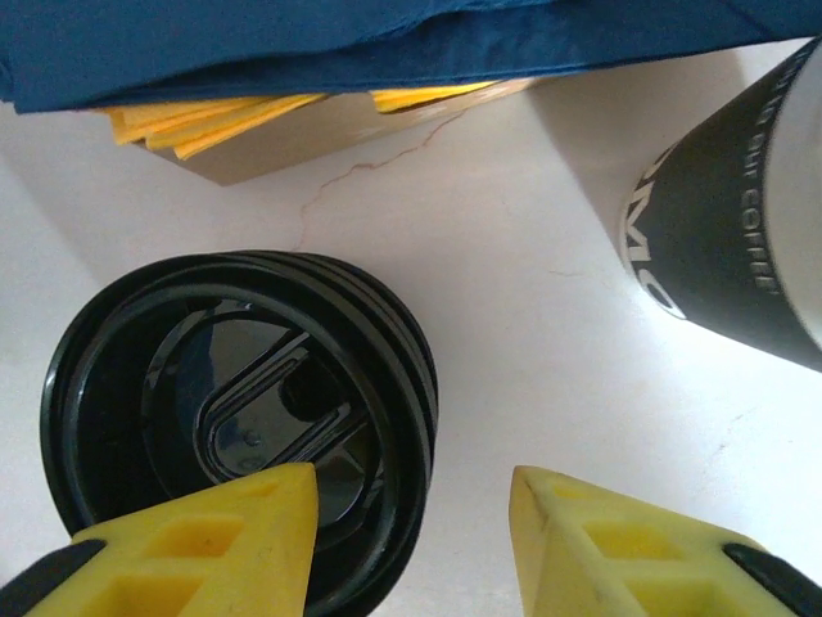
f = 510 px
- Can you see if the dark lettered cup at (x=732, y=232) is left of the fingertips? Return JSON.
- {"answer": false}
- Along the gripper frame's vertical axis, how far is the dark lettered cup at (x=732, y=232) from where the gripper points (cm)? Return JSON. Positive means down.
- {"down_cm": -4.0}
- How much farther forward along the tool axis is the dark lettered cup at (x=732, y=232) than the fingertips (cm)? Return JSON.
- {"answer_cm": 3.0}
